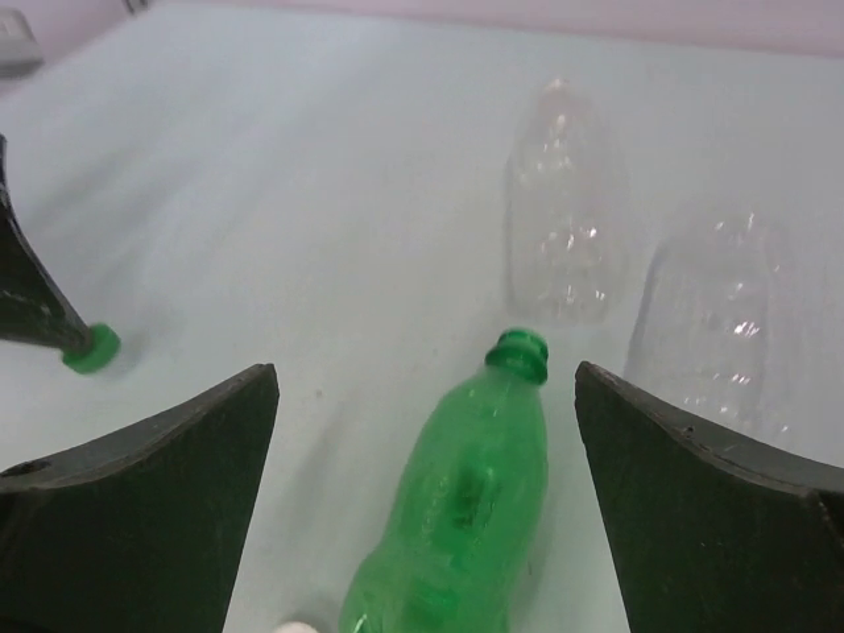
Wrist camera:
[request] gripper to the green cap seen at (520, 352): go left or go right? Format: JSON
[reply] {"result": "right"}
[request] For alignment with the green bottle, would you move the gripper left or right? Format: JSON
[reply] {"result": "right"}
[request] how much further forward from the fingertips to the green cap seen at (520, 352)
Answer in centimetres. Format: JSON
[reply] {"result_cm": 6.8}
